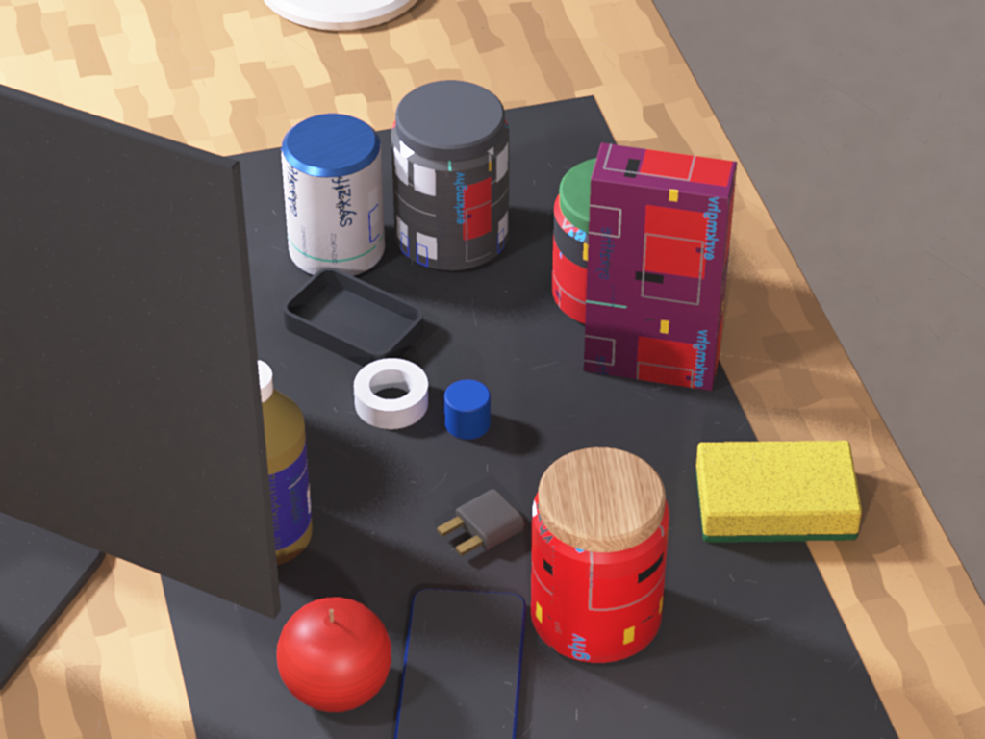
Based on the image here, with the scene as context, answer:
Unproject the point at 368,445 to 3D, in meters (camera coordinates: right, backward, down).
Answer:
(-0.089, -1.773, 0.055)

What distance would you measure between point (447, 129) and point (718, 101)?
1.644 metres

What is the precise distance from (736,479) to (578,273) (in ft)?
0.704

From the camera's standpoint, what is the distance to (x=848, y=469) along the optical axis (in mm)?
1716

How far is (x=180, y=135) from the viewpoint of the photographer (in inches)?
79.74

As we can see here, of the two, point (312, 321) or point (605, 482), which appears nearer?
point (605, 482)

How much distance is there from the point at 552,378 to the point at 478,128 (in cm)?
19.4

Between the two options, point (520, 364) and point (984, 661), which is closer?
point (984, 661)

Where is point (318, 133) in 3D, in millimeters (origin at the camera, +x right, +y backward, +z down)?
(-130, -1852, -177)

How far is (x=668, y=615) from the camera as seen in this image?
1661 millimetres

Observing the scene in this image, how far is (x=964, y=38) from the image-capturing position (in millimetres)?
3531

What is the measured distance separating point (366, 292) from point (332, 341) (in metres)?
0.059

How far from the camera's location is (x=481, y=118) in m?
1.841

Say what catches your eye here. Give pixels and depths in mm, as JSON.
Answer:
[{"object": "plug", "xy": [485, 522], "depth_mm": 1699}, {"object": "cylinder", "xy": [467, 409], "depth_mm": 1757}]

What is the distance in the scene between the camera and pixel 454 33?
6.971ft

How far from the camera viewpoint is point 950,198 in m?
3.280

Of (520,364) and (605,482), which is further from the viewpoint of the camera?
(520,364)

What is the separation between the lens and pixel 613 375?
182.4 cm
